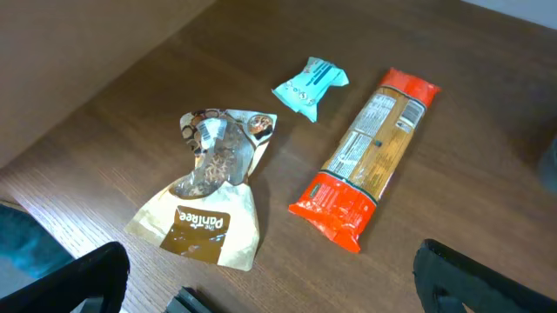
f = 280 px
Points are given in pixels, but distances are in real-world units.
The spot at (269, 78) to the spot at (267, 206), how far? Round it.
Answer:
Estimated: 24 centimeters.
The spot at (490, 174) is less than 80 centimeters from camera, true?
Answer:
yes
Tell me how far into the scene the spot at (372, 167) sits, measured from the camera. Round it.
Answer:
Roughly 37 centimeters from the viewpoint.
